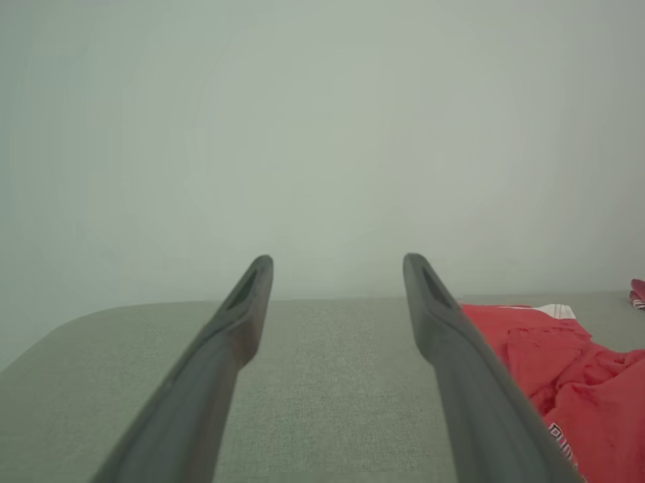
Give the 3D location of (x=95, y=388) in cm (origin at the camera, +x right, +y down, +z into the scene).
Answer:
(-22.3, 14.5, 31.2)

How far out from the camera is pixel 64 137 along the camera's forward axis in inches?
21.26

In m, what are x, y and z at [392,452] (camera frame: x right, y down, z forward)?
(0.055, 0.165, 0.240)

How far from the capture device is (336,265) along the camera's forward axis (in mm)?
636

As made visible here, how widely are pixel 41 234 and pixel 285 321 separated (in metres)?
0.50

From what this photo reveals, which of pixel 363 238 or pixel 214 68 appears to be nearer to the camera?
pixel 214 68

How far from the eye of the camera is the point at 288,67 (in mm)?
535

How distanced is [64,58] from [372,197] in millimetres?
546

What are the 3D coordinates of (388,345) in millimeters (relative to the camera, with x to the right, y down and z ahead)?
(76, 119, 364)

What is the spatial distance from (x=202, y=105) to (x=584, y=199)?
748 mm

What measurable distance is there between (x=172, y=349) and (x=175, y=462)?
1.169 ft

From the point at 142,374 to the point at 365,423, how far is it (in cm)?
23.1

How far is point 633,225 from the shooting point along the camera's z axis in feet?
2.15

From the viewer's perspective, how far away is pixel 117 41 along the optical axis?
508mm

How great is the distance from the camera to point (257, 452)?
0.24 m

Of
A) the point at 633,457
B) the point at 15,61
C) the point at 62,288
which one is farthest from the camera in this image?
the point at 62,288

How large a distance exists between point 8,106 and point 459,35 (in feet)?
2.45

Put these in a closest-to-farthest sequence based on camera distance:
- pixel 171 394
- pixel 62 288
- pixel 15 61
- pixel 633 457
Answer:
1. pixel 171 394
2. pixel 633 457
3. pixel 15 61
4. pixel 62 288

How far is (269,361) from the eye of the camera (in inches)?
13.35

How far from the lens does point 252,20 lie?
514mm

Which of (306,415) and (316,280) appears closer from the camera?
(306,415)

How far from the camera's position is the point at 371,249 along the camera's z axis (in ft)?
2.07

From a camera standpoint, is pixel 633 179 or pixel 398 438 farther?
pixel 633 179
